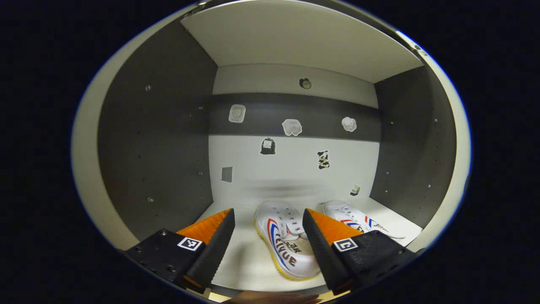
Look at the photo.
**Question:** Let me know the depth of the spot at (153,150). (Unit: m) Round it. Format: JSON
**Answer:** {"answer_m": 0.13}

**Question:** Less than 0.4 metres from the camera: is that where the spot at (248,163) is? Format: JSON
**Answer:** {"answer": true}

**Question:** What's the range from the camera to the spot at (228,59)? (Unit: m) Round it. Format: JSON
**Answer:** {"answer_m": 0.25}

